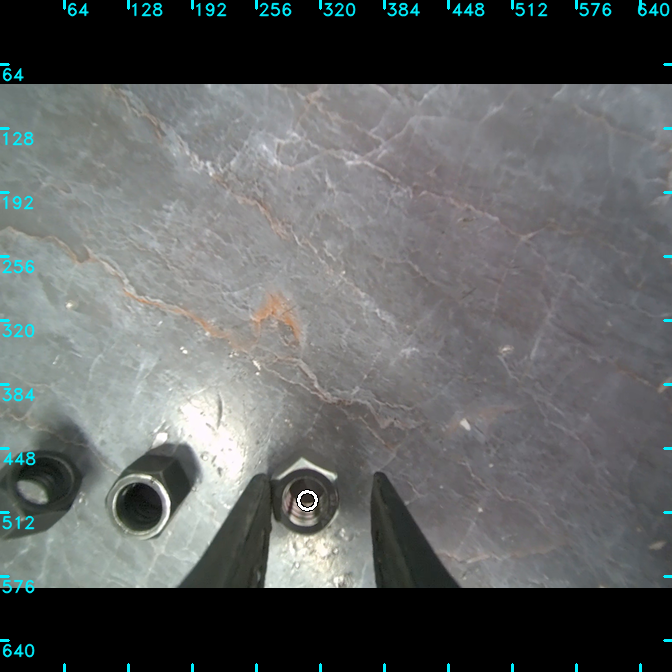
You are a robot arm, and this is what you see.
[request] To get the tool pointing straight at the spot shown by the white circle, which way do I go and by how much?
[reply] left 0.4 cm and down 0.8 cm
